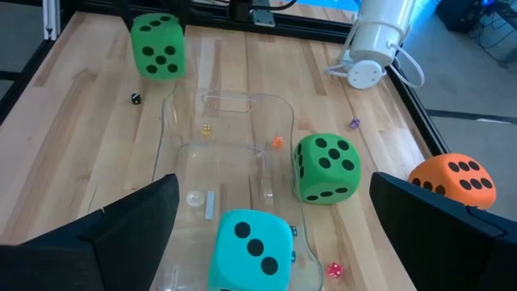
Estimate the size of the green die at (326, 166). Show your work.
Physical size: about 10.1 cm
Opposite edges: (325, 133), (329, 203)
Size in the image = sqrt((329 - 325)^2 + (203 - 133)^2) = 70 px
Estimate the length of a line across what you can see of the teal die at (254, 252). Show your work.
Physical size: about 7.7 cm
Opposite edges: (214, 248), (291, 257)
Size in the image = sqrt((291 - 214)^2 + (257 - 248)^2) = 78 px
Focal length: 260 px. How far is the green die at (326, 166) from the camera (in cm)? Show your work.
Depth = focal length * physical size / size in the image = 260 * 10.1 / 70 = 37.5 cm
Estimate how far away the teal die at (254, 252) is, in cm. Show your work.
Depth = focal length * physical size / size in the image = 260 * 7.7 / 78 = 25.7 cm
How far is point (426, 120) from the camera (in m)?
0.535
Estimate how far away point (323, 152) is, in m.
0.355
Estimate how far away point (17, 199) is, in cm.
32.6
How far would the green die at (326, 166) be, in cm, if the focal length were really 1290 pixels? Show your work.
Depth = focal length * physical size / size in the image = 1290 * 10.1 / 70 = 186.1 cm
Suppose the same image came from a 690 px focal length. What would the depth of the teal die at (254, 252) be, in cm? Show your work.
Depth = focal length * physical size / size in the image = 690 * 7.7 / 78 = 68.1 cm
